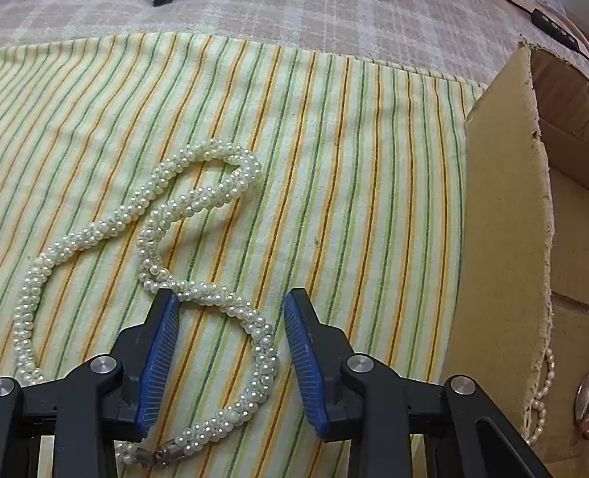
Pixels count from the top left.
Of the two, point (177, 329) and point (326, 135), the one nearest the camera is point (177, 329).
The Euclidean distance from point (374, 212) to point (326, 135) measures 41 mm.
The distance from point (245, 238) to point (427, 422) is 91 mm.
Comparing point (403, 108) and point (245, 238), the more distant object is point (403, 108).
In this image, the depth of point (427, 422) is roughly 73 mm.
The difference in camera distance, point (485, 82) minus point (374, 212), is 48 mm.
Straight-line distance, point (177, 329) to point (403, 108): 148 mm.
